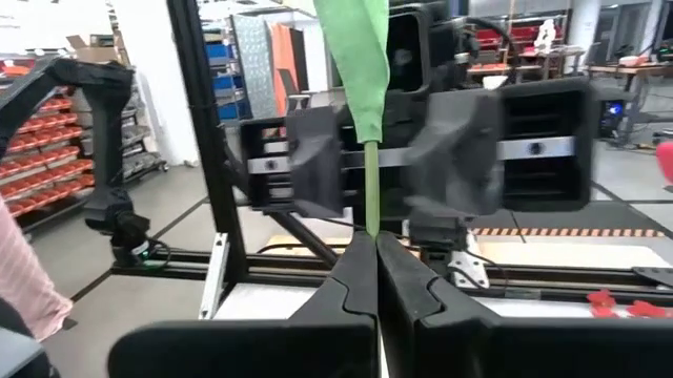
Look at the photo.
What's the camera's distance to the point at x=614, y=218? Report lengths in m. 2.439 m
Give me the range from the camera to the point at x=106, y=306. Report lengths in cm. 200.3 cm
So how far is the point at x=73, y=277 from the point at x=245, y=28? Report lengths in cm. 295.1 cm
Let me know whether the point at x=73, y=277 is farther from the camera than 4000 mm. no
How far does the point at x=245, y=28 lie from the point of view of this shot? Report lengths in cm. 380.0 cm
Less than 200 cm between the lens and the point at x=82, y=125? no
